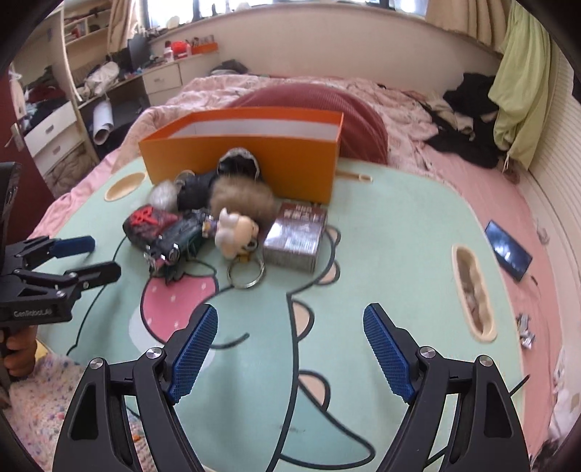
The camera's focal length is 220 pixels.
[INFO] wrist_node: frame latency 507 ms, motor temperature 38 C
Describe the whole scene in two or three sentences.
A pale green table with a printed design holds an open-topped box and a cluster of small items, including a fluffy ball and a little plush figure. Black and blue gripper fingers reach in from the bottom of the view, and another dark mechanical device is at the left edge. Behind the table are pink bedding, a curtain, and shelves with drawers.
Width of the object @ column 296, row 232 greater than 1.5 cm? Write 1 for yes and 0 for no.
1
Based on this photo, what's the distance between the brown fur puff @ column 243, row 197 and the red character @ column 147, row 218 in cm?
9.3
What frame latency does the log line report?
507 ms
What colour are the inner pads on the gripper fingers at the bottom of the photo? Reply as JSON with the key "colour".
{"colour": "blue"}
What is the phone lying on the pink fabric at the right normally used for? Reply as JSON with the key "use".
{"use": "making calls and sending messages"}
